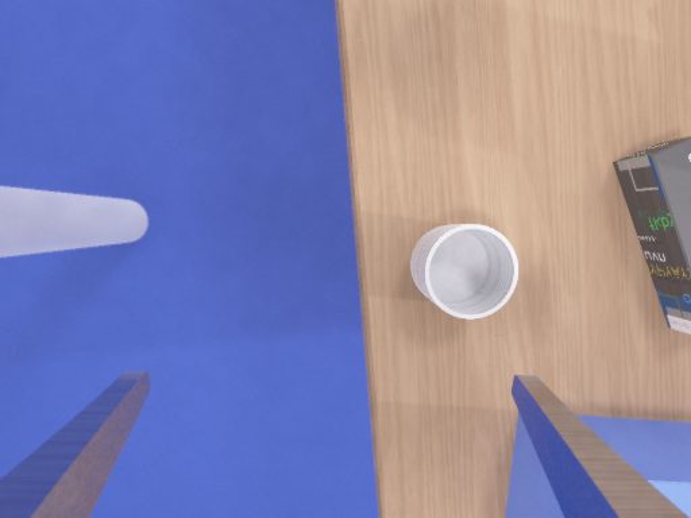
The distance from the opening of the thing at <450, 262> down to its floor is 1.2 inches.
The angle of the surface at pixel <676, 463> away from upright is 0 deg.
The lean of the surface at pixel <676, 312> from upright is 0 deg.
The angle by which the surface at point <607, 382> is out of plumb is 90 deg.
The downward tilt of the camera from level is 84 deg.
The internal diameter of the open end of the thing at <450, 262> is 1.6 inches.
